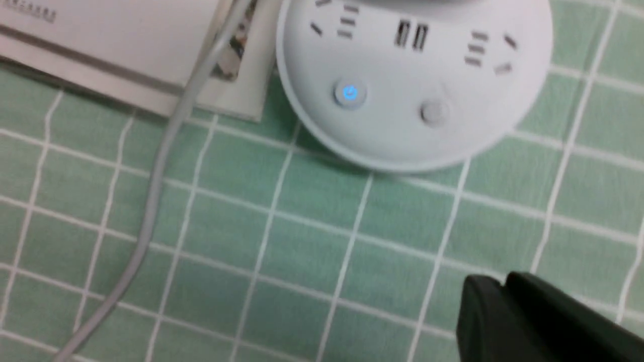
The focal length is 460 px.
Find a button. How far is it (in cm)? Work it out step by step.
Location: (349, 92)
Endpoints: (334, 93), (366, 94)
Size in the image = √((366 − 334)² + (94 − 93)²) = 32 px
Actual size ≈ 1.6 cm
Distance = focal length × actual size / size in the image = 460 × 1.6 / 32 = 23.0 cm
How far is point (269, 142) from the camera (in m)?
0.261
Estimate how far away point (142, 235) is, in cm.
26.3
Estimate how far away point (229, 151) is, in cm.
26.2
